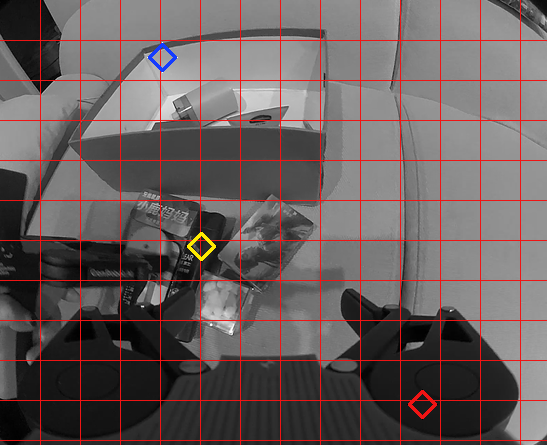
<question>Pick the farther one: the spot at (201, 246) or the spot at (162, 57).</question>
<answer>the spot at (162, 57)</answer>
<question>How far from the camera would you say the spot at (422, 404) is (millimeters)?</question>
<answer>38 mm</answer>
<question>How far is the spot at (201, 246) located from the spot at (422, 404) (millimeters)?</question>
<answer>245 mm</answer>
